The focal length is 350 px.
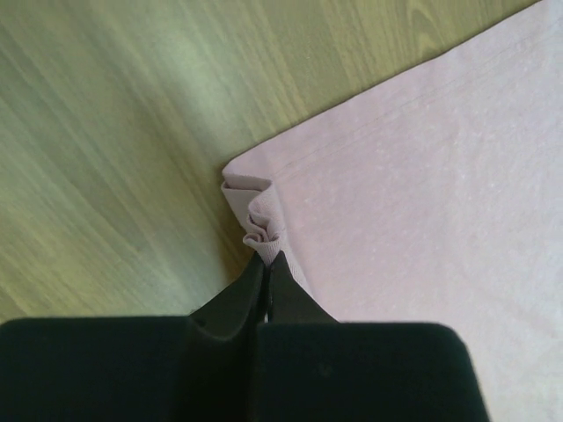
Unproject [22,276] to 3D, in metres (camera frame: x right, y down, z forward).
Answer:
(-0.140, 0.033, 0.182)

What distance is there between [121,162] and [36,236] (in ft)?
0.193

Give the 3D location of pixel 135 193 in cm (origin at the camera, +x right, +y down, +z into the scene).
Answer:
(-8.1, -1.2, 18.8)

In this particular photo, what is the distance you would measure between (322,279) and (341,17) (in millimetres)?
165

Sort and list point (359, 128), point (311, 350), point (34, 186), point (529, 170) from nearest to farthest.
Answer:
point (311, 350) < point (34, 186) < point (359, 128) < point (529, 170)

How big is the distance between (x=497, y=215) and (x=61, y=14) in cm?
31.4

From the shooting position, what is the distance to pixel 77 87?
0.165 metres

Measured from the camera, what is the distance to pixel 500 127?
251 millimetres

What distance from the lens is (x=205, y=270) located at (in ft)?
0.699

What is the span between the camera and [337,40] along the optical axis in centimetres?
19.7

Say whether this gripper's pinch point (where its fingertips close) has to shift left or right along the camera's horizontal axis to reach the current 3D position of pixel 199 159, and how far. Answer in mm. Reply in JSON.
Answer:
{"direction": "left", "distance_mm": 41}

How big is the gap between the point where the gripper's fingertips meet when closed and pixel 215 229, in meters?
0.069

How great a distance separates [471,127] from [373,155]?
8.1cm

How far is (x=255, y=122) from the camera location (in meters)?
0.196

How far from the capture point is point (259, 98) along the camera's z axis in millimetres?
193

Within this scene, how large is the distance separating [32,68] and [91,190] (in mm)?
61

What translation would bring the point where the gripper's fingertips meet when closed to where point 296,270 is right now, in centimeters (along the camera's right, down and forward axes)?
(1.5, 1.8, 8.3)

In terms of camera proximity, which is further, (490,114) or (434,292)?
(434,292)

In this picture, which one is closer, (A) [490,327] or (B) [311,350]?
(B) [311,350]

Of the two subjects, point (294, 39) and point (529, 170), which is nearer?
point (294, 39)

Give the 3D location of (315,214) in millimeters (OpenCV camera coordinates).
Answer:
(21, 0, 225)

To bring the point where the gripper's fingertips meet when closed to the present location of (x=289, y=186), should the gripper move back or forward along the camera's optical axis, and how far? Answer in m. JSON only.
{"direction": "forward", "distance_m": 0.065}

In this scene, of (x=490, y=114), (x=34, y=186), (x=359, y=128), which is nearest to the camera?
(x=34, y=186)

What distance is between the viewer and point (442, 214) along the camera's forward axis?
25.9cm

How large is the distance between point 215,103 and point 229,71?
1.8cm

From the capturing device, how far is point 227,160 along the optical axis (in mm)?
198

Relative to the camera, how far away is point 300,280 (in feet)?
0.772
